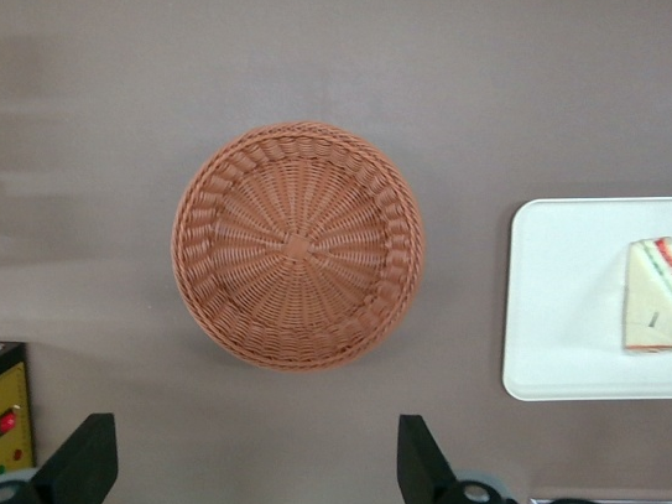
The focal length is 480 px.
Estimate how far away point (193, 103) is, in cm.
58.5
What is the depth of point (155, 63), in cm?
57.8
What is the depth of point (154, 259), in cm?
61.9
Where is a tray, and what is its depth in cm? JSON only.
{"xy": [555, 299], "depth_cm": 61.7}
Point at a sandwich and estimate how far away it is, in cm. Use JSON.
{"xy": [656, 296], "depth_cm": 61.4}
